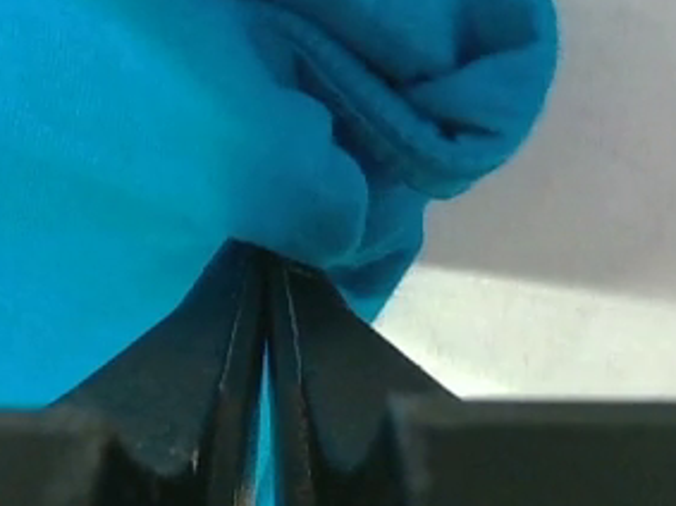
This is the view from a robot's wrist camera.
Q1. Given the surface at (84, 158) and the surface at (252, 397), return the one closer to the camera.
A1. Between the surface at (84, 158) and the surface at (252, 397), the lens is nearest to the surface at (252, 397).

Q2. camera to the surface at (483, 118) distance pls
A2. From where the picture was taken, the surface at (483, 118) is about 11.5 centimeters away.

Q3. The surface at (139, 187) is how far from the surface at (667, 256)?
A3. Measured in 3D, the distance from the surface at (667, 256) to the surface at (139, 187) is 7.4 centimeters.

